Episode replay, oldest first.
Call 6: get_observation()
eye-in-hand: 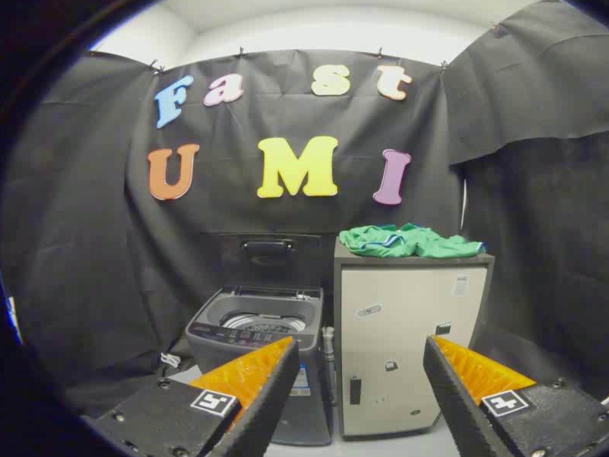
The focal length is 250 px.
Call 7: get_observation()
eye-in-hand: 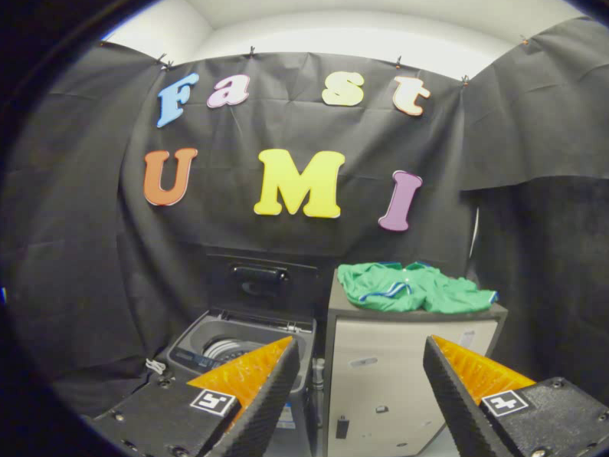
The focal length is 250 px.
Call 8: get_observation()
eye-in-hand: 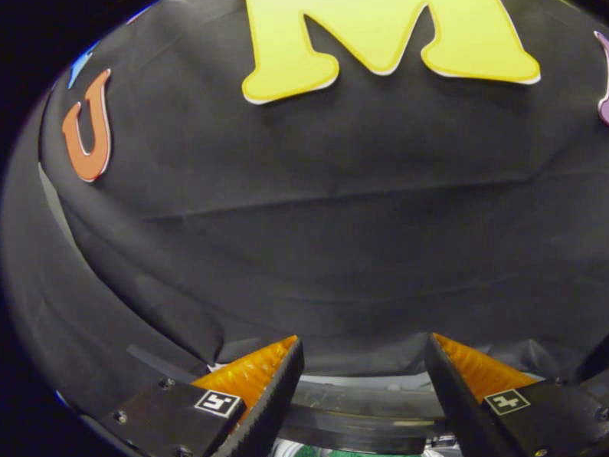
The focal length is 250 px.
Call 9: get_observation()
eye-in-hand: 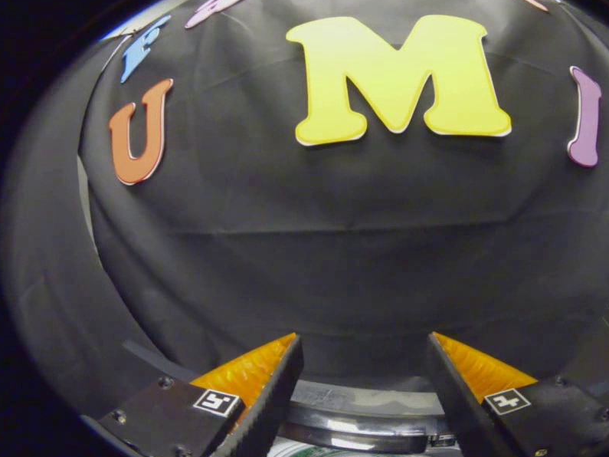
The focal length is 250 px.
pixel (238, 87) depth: 41.3 centimeters
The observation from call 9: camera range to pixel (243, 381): 9.1 centimeters
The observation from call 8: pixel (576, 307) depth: 37.7 centimeters
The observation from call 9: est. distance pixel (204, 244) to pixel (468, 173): 58.9 centimeters
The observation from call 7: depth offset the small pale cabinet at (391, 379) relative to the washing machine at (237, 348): -27.7 centimeters
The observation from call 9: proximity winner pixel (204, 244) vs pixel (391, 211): pixel (391, 211)
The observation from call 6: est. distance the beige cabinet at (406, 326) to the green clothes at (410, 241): 24.0 centimeters
